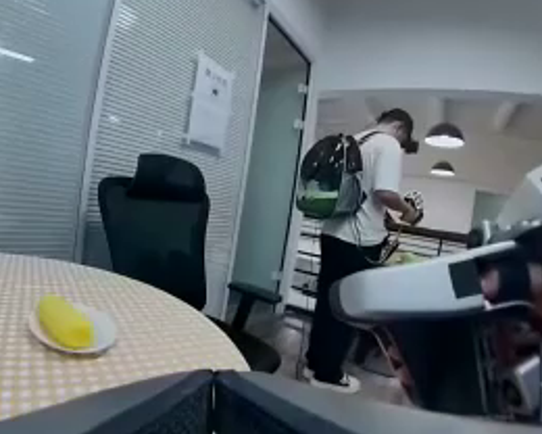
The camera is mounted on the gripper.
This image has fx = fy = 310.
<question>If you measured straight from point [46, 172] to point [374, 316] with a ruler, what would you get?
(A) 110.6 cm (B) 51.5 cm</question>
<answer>A</answer>
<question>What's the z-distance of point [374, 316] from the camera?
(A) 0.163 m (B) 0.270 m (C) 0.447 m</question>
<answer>A</answer>
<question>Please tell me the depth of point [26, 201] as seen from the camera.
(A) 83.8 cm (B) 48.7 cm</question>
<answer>A</answer>
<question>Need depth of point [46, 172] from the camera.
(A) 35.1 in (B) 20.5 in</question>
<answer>A</answer>
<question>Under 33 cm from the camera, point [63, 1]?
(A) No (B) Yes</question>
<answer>A</answer>
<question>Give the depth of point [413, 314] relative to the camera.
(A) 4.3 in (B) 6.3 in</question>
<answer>B</answer>
